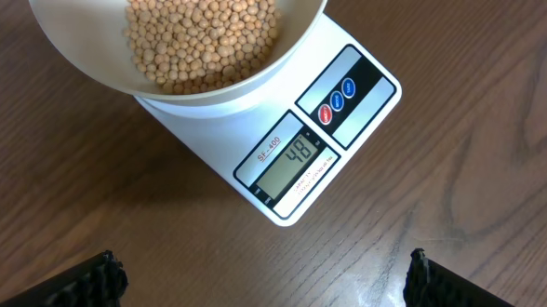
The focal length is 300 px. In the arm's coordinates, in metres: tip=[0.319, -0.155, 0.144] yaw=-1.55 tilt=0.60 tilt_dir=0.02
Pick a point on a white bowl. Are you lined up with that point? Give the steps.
White bowl: at (267, 72)
Where the gripper would land if lowered vertically: (266, 235)
Gap right in the image ≈ -0.001 m
Gap up in the image ≈ 0.092 m
Image right, in the arm's axes = (cos(yaw), sin(yaw)) = (cos(-1.55), sin(-1.55)) = (0.021, -1.000)
Image up, in the arm's axes = (-sin(yaw), cos(yaw)) = (1.000, 0.021)
Move = gap right × image right + gap up × image up = -0.001 × (0.021, -1.000) + 0.092 × (1.000, 0.021) = (0.092, 0.003) m
New position = tip + move = (0.319, -0.155) + (0.092, 0.003) = (0.411, -0.152) m
Length of the move = √(0.092² + 0.003²) = 0.092 m
Lined up (within 0.02 m)? 0.092 ≥ 0.02, so no
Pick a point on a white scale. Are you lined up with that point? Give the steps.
White scale: at (359, 101)
Where the gripper would land if lowered vertically: (266, 235)
Gap right in the image ≈ 0.074 m
Gap up in the image ≈ 0.109 m
Image right, in the arm's axes = (cos(yaw), sin(yaw)) = (cos(-1.55), sin(-1.55)) = (0.021, -1.000)
Image up, in the arm's axes = (-sin(yaw), cos(yaw)) = (1.000, 0.021)
Move = gap right × image right + gap up × image up = 0.074 × (0.021, -1.000) + 0.109 × (1.000, 0.021) = (0.111, -0.072) m
New position = tip + move = (0.319, -0.155) + (0.111, -0.072) = (0.430, -0.227) m
Length of the move = √(0.111² + (-0.072)²) = 0.132 m
Lined up (within 0.02 m)? 0.132 ≥ 0.02, so no
